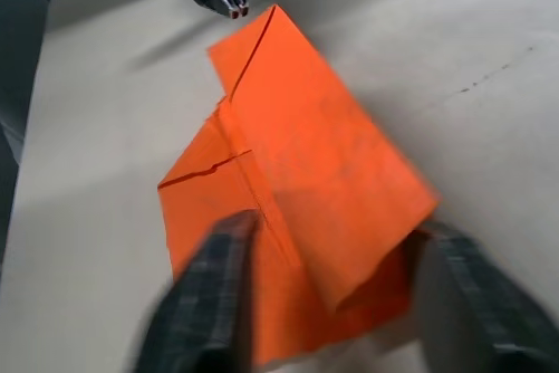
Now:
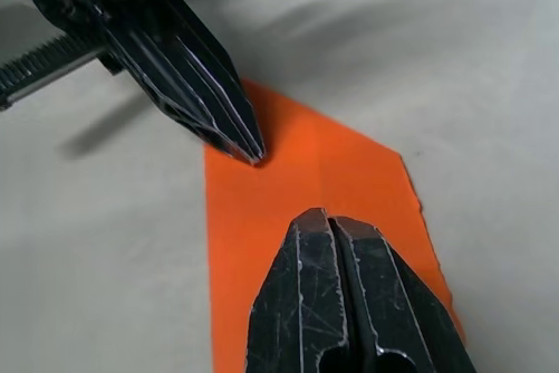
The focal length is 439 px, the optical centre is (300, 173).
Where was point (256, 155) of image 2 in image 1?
moved
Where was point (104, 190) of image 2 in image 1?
[188, 128]
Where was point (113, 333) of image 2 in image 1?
hidden
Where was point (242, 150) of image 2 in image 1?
moved
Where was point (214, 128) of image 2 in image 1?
moved
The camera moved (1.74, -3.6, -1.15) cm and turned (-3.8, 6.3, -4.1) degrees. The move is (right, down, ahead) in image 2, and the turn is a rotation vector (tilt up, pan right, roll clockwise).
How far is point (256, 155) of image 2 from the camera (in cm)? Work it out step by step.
Match in image 1: it moved, so can't triangulate
Depth ~ 15.6 cm
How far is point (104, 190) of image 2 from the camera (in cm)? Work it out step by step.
Match in image 1: (188, 128)
Lens distortion: small
Corrected for the turn = (188, 128) rotated by (3.8, -6.3, 4.1) degrees = (138, 86)
Disparity in y = 86 - 190 = -104 px
Pixels from centre = 86 - 173 = -87 px
Depth = (focal length * move down - pixels from centre * move ahead) / disparity = (439 * (-3.6) - (-87) * (-1.15)) / (-104) = (-1580.4 - 100.05) / (-104) = -1680.45 / (-104) = 16.2 cm
